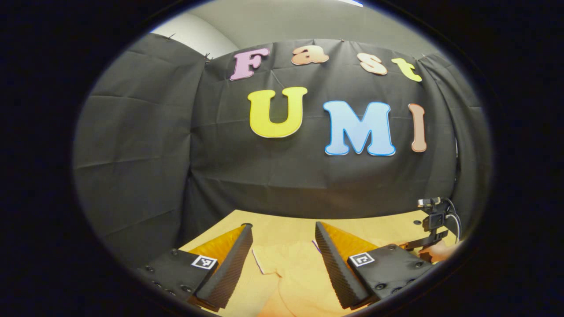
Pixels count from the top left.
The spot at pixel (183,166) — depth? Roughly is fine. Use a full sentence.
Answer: The spot at pixel (183,166) is at a depth of 89 cm.
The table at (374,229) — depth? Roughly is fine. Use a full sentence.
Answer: The table at (374,229) is at a depth of 51 cm.
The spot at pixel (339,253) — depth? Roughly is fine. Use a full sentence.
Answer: The spot at pixel (339,253) is at a depth of 8 cm.
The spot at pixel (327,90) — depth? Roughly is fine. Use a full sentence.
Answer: The spot at pixel (327,90) is at a depth of 73 cm.
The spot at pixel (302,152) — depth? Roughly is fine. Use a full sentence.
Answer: The spot at pixel (302,152) is at a depth of 76 cm.
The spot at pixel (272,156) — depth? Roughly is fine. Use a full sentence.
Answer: The spot at pixel (272,156) is at a depth of 80 cm.
